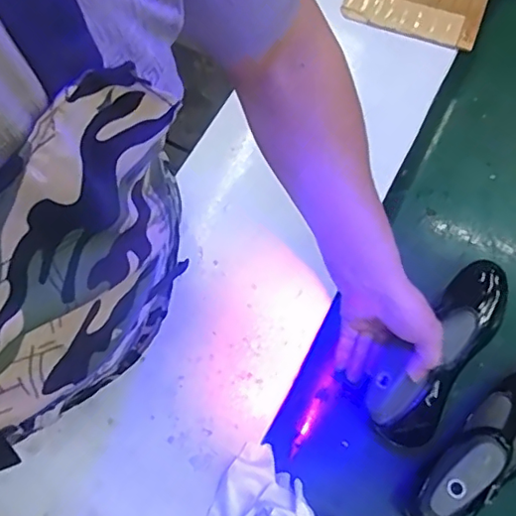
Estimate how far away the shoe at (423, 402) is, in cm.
62.9
